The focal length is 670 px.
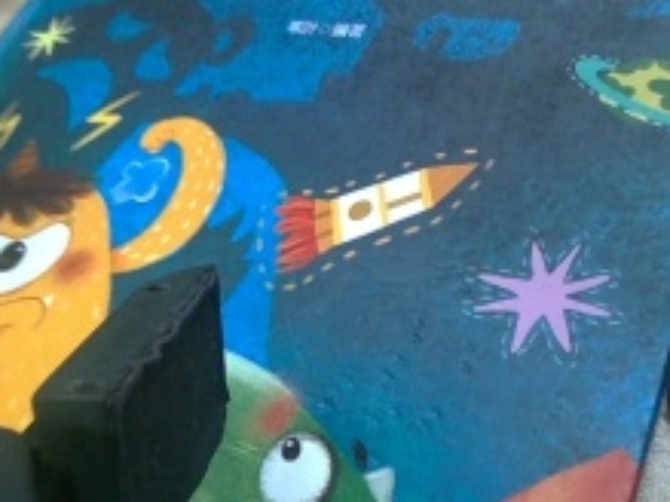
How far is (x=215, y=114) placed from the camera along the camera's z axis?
16.6 cm

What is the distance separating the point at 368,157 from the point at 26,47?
0.449 ft

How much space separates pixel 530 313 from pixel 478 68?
59 mm

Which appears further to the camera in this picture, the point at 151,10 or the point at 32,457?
the point at 151,10

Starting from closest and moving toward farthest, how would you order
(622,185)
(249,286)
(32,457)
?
(32,457), (622,185), (249,286)

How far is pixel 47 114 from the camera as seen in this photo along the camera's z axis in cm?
19.4

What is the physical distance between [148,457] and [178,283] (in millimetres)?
29

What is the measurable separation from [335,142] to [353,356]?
0.051 m

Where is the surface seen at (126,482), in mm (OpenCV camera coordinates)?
(-21, 24, 69)

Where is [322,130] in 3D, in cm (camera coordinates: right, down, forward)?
(-0.2, -2.7, 14.9)

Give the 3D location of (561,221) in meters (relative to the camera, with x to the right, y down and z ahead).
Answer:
(0.040, -0.005, 0.115)

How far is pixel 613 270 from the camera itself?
0.107m

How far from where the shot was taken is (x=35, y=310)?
15.4 cm

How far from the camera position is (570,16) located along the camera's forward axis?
0.139 m

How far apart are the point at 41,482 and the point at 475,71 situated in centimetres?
11.2

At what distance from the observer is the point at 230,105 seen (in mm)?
165

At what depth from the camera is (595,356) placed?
0.101 meters

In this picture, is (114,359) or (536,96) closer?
(114,359)

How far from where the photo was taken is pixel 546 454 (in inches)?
3.79

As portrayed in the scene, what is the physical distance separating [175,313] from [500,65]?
0.090 metres

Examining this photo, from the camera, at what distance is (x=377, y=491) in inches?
4.06

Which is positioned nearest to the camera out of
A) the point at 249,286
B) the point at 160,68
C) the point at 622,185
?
the point at 622,185

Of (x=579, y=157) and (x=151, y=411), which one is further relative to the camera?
(x=579, y=157)
